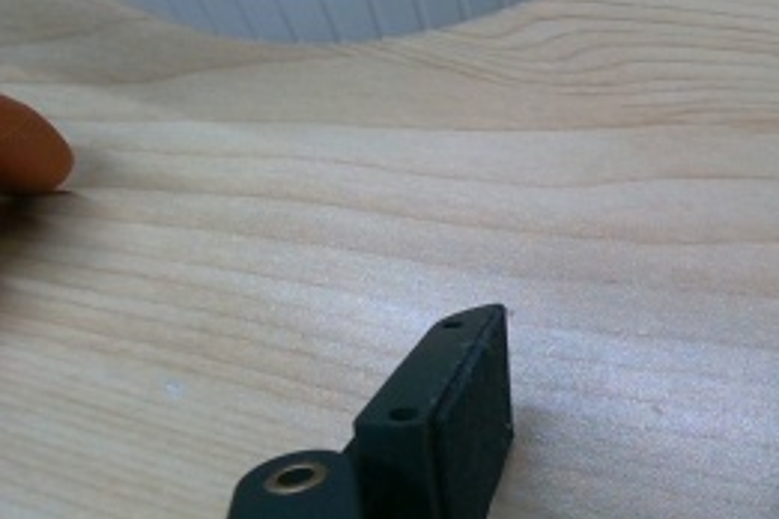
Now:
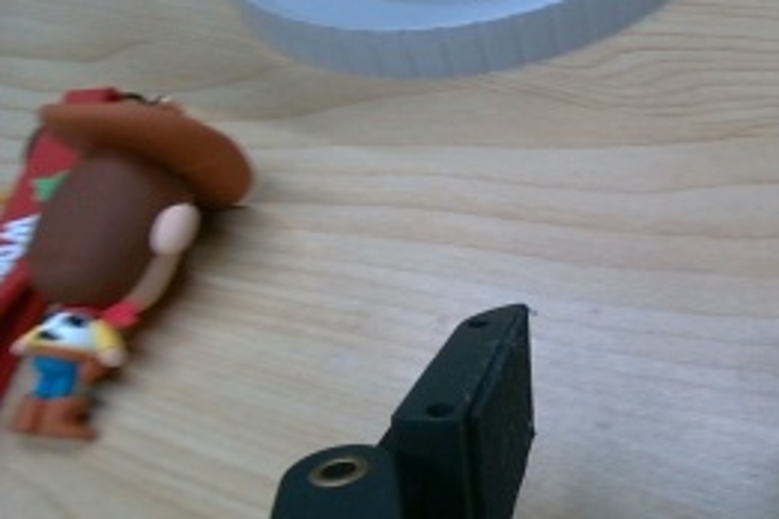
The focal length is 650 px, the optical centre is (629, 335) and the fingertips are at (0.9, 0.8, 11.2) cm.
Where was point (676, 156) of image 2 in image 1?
[594, 144]
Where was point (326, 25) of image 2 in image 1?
out of view
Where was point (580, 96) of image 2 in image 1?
[487, 71]
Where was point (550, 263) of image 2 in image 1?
[444, 269]
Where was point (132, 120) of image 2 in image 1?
out of view
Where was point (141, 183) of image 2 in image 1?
out of view
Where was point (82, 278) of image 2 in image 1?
out of view
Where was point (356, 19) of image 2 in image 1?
out of view
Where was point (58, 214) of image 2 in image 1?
out of view
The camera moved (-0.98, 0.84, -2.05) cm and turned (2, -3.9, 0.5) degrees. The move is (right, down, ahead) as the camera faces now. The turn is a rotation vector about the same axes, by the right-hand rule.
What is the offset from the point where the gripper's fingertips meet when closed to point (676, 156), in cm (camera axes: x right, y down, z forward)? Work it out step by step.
Same point in image 1: (594, 144)
Lens distortion: small
Without the rotation = (594, 144) rotated by (-2, 3.9, -0.5) degrees = (637, 169)
Parallax in x = 637 - 676 = -39 px
Pixels from centre = 637 - 629 = 8 px
Depth = (focal length * move right - pixels from centre * move ahead) / parallax = (650 * (-0.98) - 8 * (-2.05)) / (-39) = (-637 - (-16.4)) / (-39) = -620.6 / (-39) = 15.9 cm
Right of the camera = (x - centre x) * depth / focal length = (676 - 629) * 15.9 / 650 = 1.1 cm
Down from the camera = (y - centre y) * depth / focal length = (156 - 335) * 15.9 / 650 = -4.4 cm
Offset = (right, down, depth) - fingertips = (1.1, -4.4, 15.9) - (0.9, 0.8, 11.2) = (0.2, -5.2, 4.7) cm
Would the fingertips close on that exact spot? no
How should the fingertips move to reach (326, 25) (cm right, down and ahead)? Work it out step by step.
Same point in image 1: out of view, so can't triangulate
Estimated depth: about 17.6 cm
Right of the camera = (x - centre x) * depth / focal length = (326 - 629) * 17.6 / 650 = -8.2 cm
Down from the camera = (y - centre y) * depth / focal length = (25 - 335) * 17.6 / 650 = -8.4 cm
Offset = (right, down, depth) - fingertips = (-8.2, -8.4, 17.6) - (0.9, 0.8, 11.2) = (-9.1, -9.2, 6.4) cm
Would the fingertips close on that exact spot? no
